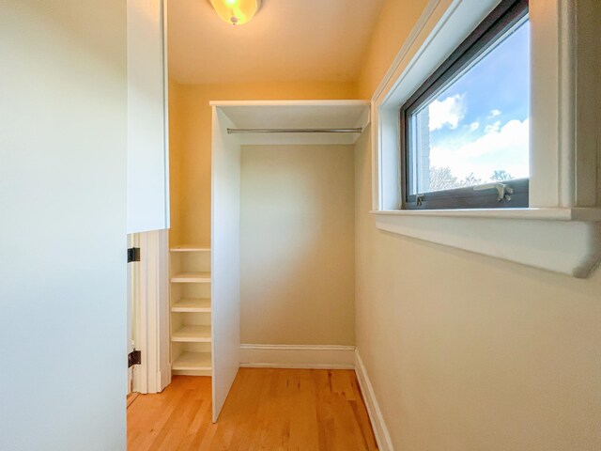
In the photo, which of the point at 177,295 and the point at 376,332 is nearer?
the point at 376,332

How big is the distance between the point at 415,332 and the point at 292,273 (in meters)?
1.45

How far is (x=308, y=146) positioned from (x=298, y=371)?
1960 millimetres

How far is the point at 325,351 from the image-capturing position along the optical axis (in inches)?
94.3

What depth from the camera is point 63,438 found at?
2.06ft

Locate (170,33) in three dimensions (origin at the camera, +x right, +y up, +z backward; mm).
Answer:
(-852, 1258, -1775)

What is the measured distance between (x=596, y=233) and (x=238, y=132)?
1.97 metres

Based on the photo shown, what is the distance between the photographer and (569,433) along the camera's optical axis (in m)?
0.45

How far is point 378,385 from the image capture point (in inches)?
62.9

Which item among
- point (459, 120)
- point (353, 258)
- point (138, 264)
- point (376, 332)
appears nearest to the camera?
point (459, 120)

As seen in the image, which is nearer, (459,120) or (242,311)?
(459,120)

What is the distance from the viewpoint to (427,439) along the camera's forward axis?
96 cm

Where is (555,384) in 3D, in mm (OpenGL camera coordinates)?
(444, -277, -472)

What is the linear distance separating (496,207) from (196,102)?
247cm

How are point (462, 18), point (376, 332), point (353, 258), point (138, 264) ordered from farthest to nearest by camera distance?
point (353, 258)
point (138, 264)
point (376, 332)
point (462, 18)

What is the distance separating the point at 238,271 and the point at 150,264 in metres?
0.69

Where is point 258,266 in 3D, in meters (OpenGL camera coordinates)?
(-0.37, -0.37, -2.42)

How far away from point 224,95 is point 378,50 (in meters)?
1.42

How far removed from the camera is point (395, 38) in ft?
4.19

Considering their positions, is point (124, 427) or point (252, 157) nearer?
point (124, 427)

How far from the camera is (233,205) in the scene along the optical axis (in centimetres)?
218

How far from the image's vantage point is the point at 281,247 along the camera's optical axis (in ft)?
7.93

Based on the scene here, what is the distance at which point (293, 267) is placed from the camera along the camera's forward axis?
7.96 ft
